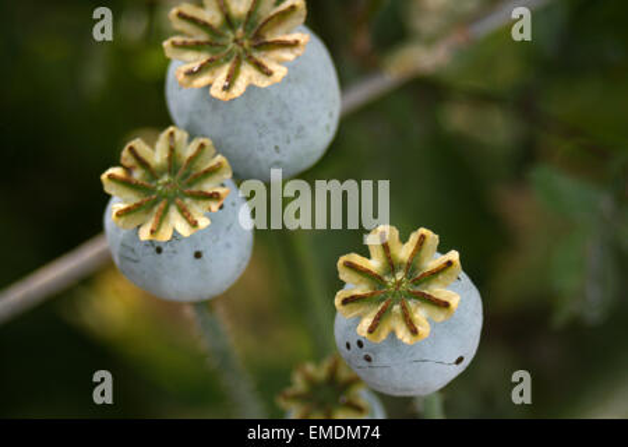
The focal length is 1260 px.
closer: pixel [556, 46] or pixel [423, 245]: pixel [423, 245]
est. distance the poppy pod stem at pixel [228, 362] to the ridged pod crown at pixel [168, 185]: 5 cm
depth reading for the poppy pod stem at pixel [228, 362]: 29 cm
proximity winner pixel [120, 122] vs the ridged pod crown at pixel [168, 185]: the ridged pod crown at pixel [168, 185]
